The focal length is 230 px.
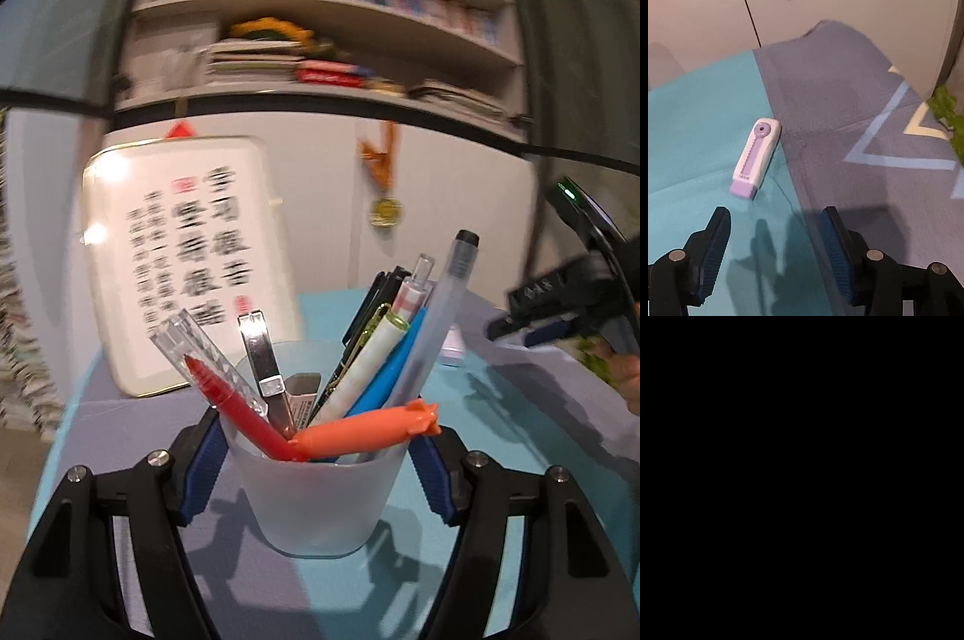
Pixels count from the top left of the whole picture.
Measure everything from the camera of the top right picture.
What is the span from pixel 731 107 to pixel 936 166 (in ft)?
0.72

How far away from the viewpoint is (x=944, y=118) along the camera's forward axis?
42.8cm

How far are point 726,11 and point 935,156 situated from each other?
0.44 meters

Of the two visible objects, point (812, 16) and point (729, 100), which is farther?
point (812, 16)

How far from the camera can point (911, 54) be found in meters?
0.54

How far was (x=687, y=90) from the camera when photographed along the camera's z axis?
0.891ft

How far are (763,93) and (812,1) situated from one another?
28.9 cm

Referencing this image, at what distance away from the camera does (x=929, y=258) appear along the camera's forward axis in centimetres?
14.6

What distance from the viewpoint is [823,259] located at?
0.517ft

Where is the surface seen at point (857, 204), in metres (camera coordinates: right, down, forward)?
(0.041, 0.037, 0.175)

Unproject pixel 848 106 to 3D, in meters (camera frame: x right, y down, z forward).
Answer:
(0.044, -0.051, 0.223)

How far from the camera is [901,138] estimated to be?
0.20 metres

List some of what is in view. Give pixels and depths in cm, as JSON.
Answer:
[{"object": "white-and-purple eraser", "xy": [755, 157], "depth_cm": 18.9}]

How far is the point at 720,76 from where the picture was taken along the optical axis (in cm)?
27.5

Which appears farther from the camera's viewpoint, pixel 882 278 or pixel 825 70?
pixel 825 70

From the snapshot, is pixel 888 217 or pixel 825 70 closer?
pixel 888 217

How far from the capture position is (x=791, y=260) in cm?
15.9

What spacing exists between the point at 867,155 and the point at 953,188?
0.09 meters
